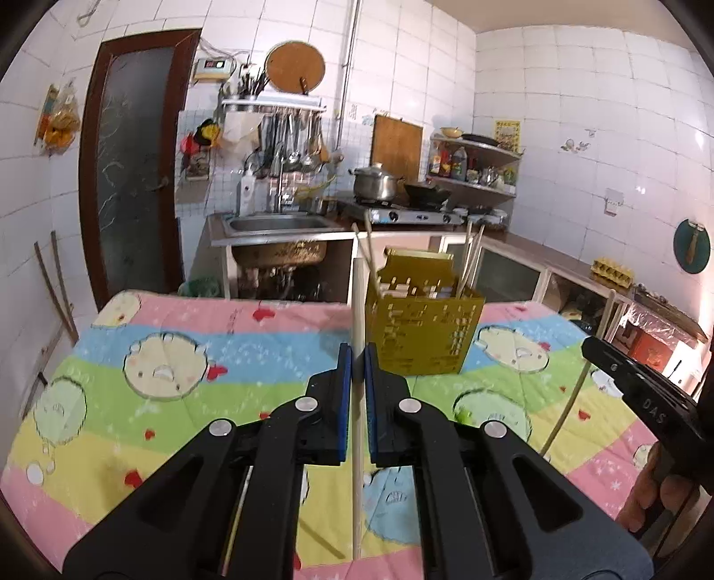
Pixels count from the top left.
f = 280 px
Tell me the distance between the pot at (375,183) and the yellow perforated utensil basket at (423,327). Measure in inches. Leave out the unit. 46.9
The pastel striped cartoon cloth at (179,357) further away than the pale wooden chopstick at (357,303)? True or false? True
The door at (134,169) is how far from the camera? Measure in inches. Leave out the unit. 40.3
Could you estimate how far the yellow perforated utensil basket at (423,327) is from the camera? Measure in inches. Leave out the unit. 13.8
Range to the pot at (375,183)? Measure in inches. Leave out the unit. 54.6
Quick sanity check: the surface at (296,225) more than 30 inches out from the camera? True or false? True
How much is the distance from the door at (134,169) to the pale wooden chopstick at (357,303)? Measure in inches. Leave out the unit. 63.7
